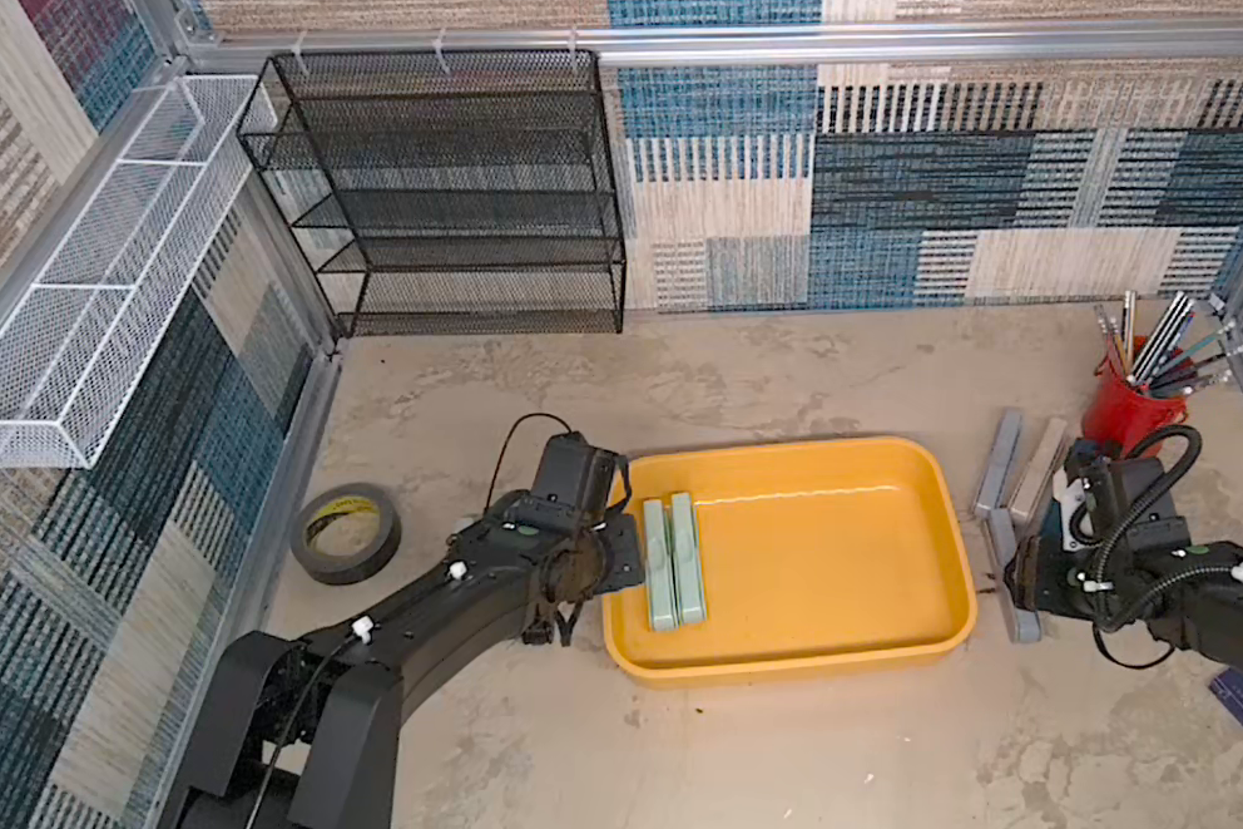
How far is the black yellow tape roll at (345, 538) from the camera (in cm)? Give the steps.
True span ≈ 11.5 cm
Endpoints: (291, 538), (399, 538)
Span in the image = 399 − 291 = 108 px
Focal length ≈ 950 px
Depth = focal length × true span / span in the image = 950 × 11.5 / 108 = 101.2 cm
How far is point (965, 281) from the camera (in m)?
1.250
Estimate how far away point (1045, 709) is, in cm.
90.7
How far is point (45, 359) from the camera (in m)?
0.729
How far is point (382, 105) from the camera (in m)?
1.026
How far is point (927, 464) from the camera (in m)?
0.997
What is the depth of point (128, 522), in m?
0.872
